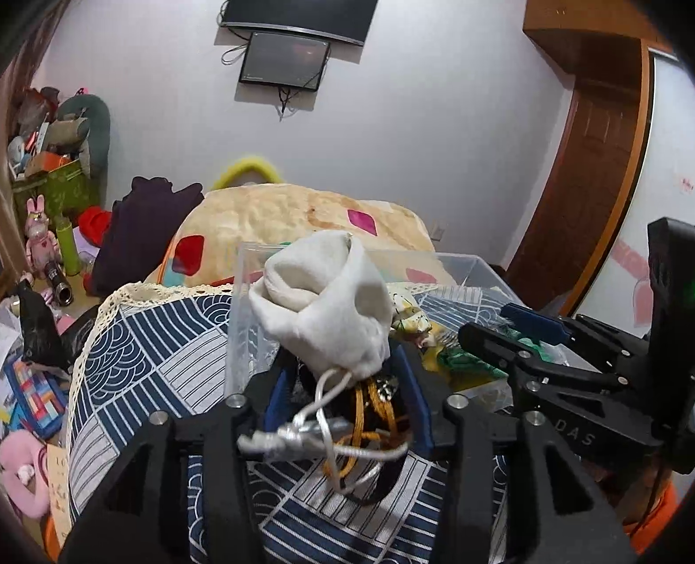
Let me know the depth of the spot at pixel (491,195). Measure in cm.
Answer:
174.8 cm
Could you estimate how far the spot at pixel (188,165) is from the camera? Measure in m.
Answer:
1.172 m
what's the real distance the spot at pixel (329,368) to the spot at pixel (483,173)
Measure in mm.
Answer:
1971 mm
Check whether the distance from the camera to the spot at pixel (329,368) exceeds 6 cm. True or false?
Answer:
true
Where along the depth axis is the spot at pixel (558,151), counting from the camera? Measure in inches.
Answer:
59.7 in
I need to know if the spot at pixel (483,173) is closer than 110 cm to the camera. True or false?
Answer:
false
